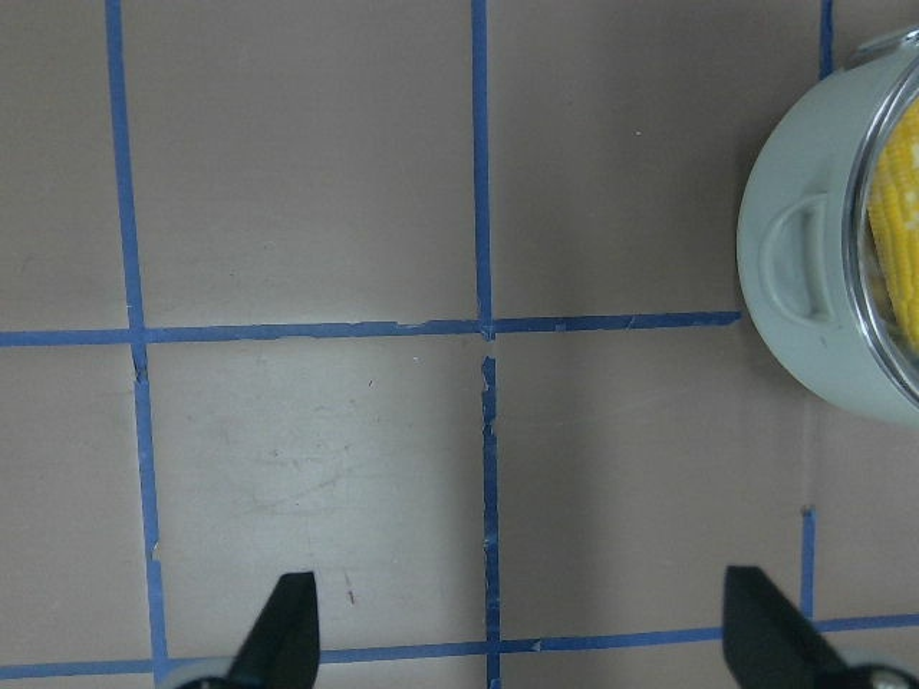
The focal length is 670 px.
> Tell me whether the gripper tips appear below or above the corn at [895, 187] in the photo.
In the photo, the gripper tips are below the corn at [895, 187].
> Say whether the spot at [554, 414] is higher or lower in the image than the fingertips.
In the image, the spot at [554, 414] appears higher than the fingertips.
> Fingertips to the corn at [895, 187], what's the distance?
Around 0.369 meters to the corn at [895, 187].
